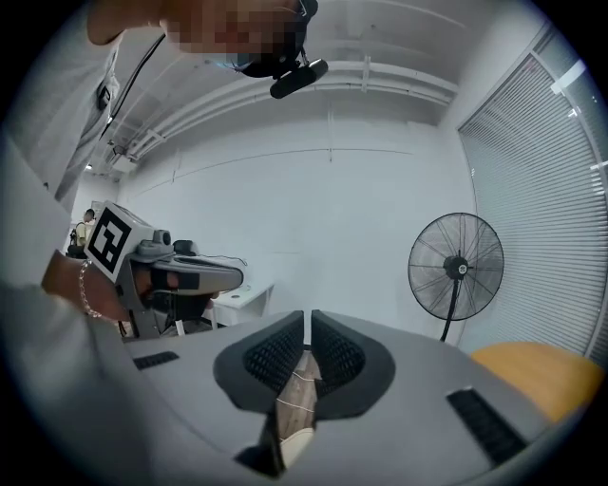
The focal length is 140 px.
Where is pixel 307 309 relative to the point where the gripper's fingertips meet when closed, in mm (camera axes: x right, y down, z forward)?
(27, 658, 1327)

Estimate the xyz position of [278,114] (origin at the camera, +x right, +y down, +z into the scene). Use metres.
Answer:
(-0.349, -1.677, 1.524)

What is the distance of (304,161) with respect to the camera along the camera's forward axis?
1445 millimetres

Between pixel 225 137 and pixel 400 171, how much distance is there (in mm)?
2319

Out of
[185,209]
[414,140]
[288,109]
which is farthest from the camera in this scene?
[185,209]

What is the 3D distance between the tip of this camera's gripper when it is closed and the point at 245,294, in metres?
1.187

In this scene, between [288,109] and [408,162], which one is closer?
[408,162]

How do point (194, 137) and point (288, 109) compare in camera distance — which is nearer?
point (288, 109)

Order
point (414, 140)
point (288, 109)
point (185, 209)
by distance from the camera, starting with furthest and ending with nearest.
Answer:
point (185, 209)
point (288, 109)
point (414, 140)

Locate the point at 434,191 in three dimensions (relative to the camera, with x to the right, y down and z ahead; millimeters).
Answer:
(1358, -535, 1180)

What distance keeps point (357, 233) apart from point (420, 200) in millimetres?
754

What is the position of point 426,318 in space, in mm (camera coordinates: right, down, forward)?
(1302, 827, 1189)

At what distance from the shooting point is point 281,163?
1493 millimetres

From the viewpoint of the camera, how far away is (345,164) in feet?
4.484

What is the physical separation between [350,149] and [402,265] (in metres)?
1.308

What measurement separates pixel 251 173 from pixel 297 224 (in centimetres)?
85.9

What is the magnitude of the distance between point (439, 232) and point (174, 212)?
334.6 centimetres

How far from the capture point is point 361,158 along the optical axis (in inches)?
52.61

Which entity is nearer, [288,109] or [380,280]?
[380,280]

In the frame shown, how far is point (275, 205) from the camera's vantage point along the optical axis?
1.500 m

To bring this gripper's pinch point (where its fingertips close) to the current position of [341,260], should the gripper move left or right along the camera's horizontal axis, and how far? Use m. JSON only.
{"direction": "right", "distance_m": 0.356}

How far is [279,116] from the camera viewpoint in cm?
152.0

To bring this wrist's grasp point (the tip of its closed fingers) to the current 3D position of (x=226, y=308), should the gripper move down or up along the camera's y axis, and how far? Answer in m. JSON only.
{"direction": "down", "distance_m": 0.440}

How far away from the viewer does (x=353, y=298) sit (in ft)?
4.427

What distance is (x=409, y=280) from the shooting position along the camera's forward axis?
1.019 meters

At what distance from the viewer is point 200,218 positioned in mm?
1718

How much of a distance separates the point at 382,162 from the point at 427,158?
573mm
